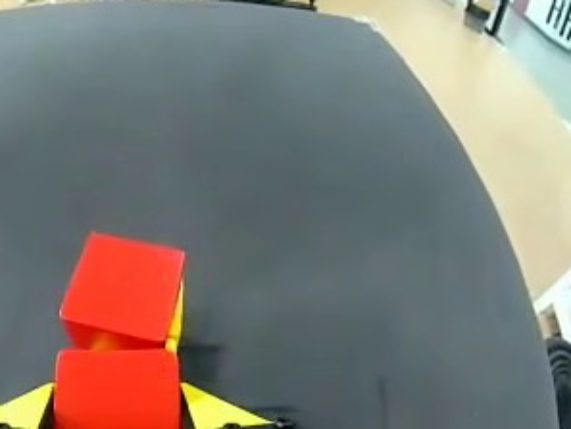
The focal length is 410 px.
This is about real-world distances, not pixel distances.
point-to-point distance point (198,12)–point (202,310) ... 423 mm
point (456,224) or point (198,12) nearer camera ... point (456,224)
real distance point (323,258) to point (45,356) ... 187 mm
